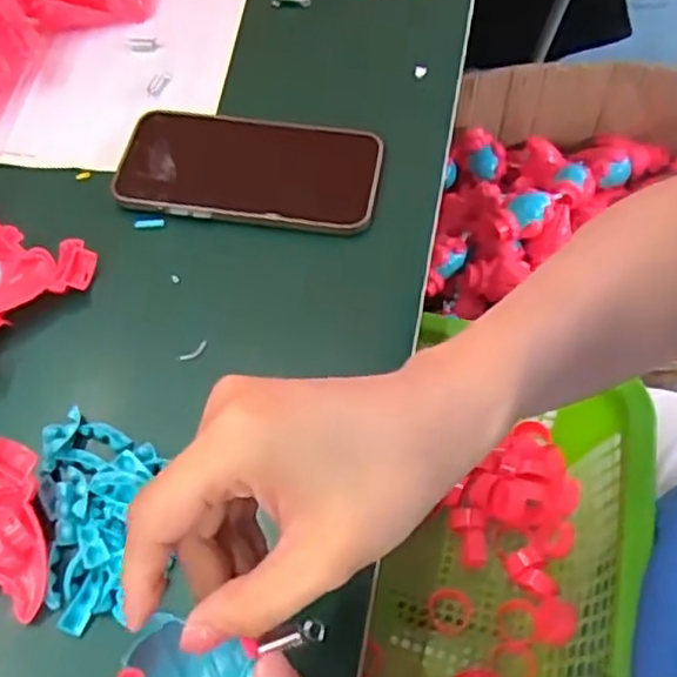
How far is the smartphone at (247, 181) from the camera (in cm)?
46.4
